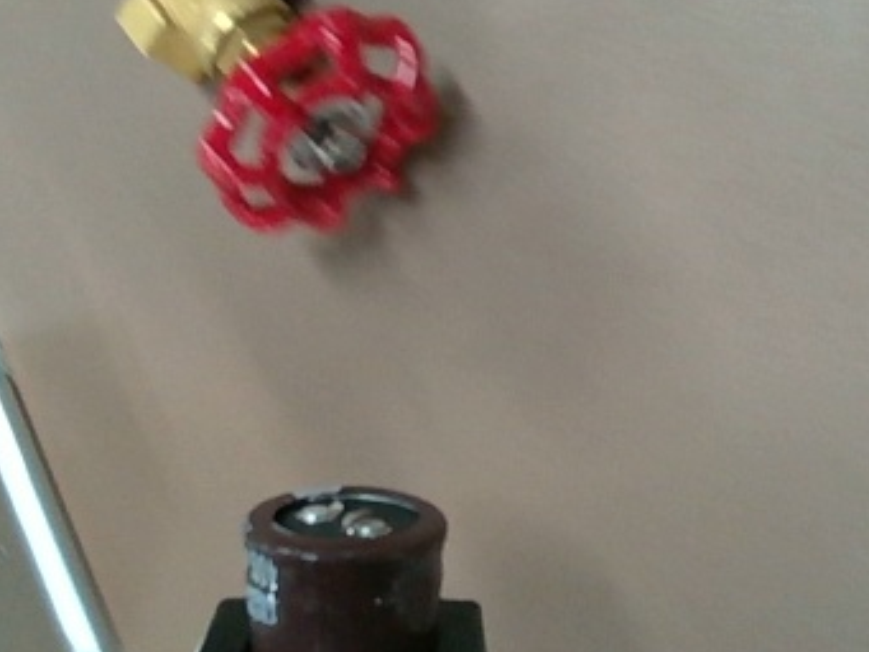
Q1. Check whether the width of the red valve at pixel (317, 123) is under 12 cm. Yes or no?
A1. yes

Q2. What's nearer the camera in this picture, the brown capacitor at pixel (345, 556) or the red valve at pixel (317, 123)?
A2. brown capacitor

